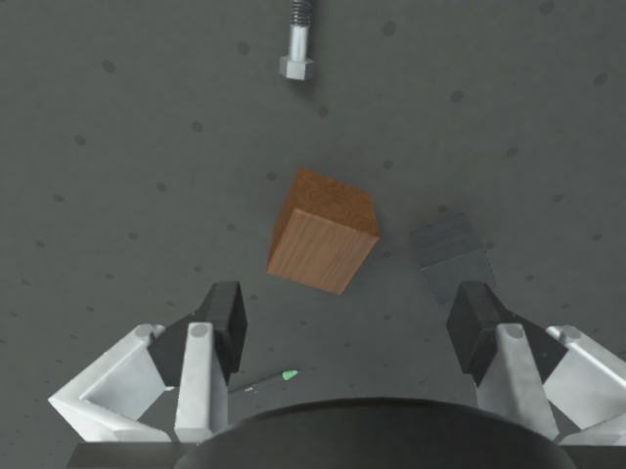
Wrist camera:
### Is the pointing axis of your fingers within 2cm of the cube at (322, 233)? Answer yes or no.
Yes

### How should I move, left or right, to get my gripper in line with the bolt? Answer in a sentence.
To center on the bolt, the arm must translate left.

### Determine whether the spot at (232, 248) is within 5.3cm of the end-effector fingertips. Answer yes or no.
No

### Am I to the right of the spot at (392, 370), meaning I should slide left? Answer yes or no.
No

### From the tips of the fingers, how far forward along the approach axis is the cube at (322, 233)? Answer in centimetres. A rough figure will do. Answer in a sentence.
The fingertips would come level with the cube at (322, 233) after a forward move of 4cm.

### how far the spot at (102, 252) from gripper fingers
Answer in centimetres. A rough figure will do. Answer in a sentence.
From the end effector fingertips to the spot at (102, 252) it is 18cm.

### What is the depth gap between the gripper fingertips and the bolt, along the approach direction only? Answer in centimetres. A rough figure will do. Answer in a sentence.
Along the gripper's pointing direction, the bolt lies ahead of the fingertips by 7cm.

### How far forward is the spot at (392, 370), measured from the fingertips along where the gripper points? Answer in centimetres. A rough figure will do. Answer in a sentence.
For the fingertips to be even with the spot at (392, 370), the arm must advance 9cm.

